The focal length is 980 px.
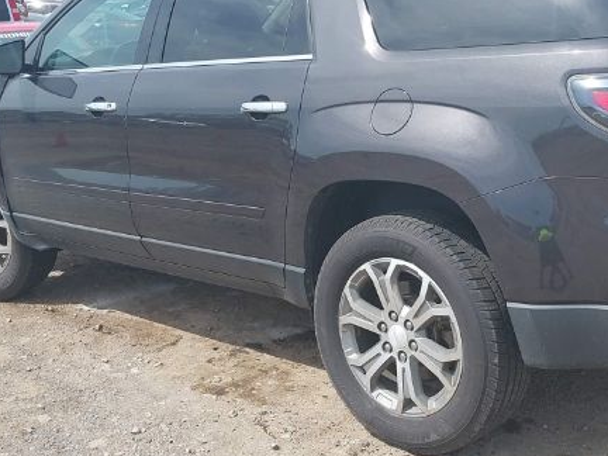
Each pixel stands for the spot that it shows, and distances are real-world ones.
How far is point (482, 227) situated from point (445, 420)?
708 mm

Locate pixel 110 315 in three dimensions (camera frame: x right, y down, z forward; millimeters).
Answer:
(-1027, 463, 5382)

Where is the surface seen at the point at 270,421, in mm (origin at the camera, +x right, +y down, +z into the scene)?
(-127, 765, 3996)

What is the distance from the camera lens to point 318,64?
3698mm

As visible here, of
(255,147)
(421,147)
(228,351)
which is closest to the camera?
(421,147)

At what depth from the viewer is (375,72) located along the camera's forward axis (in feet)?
11.5

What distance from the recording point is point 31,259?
5512 mm

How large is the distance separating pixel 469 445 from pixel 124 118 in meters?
2.11

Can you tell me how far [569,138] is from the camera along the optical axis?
2.99 metres

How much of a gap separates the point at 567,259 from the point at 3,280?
353 centimetres

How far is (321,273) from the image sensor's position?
3739mm

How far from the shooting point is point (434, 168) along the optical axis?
129 inches

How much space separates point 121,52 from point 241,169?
3.47 ft

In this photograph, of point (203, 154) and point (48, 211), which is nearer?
point (203, 154)

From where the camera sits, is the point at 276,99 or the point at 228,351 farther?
the point at 228,351

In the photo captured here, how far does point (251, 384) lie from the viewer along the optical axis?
14.3 ft

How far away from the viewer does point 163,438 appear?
154 inches

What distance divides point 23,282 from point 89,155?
1173 mm

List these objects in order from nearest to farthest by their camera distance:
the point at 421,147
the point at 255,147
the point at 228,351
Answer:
the point at 421,147 → the point at 255,147 → the point at 228,351

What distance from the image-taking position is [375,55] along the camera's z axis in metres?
3.52

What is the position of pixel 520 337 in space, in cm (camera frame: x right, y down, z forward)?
(71, 36, 320)

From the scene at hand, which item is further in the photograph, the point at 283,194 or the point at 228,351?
the point at 228,351

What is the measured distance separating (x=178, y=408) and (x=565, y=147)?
202 cm
